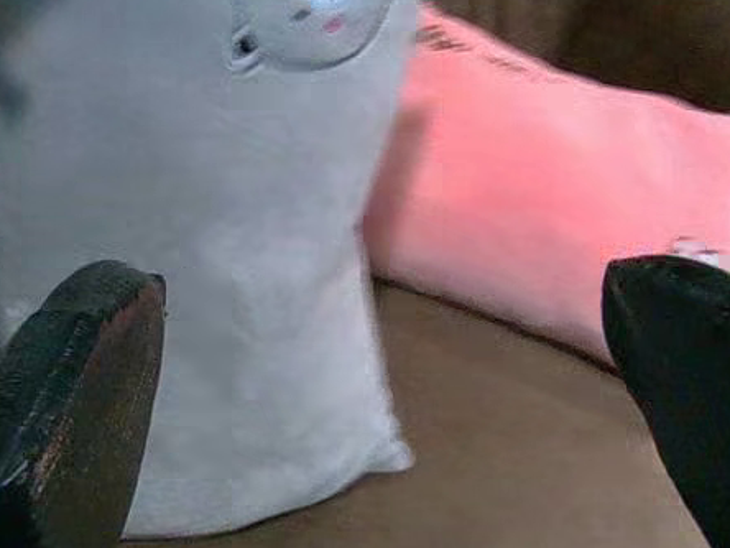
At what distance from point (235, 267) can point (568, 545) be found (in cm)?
28.8

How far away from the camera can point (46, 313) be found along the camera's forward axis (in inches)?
2.98

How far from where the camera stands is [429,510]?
446 mm

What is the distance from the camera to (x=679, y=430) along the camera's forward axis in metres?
0.089

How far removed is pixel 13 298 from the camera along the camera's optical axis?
0.336 meters

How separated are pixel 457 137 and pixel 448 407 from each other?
0.695 feet

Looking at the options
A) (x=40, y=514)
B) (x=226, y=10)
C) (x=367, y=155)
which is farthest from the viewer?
(x=367, y=155)

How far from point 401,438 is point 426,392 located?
0.046 metres

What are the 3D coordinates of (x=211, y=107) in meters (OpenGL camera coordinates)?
(-0.072, 0.077, -0.305)

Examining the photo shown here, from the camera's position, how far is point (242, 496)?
0.411 meters

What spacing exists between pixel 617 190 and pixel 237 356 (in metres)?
0.324

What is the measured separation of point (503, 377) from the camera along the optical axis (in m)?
0.534

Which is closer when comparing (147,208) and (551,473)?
(147,208)

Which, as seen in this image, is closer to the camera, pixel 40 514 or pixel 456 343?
pixel 40 514

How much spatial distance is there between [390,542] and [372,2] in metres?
0.318

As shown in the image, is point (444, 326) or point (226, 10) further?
point (444, 326)

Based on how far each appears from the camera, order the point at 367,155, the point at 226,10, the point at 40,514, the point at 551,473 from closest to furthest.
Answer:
1. the point at 40,514
2. the point at 226,10
3. the point at 367,155
4. the point at 551,473

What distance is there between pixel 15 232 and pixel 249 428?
170 mm

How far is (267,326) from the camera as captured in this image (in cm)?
37.0

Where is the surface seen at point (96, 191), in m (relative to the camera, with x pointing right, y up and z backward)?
(-0.129, 0.039, -0.313)

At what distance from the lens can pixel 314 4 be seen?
29.6cm

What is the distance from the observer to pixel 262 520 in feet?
1.384

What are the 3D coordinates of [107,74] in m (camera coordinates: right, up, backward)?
(-0.115, 0.089, -0.289)
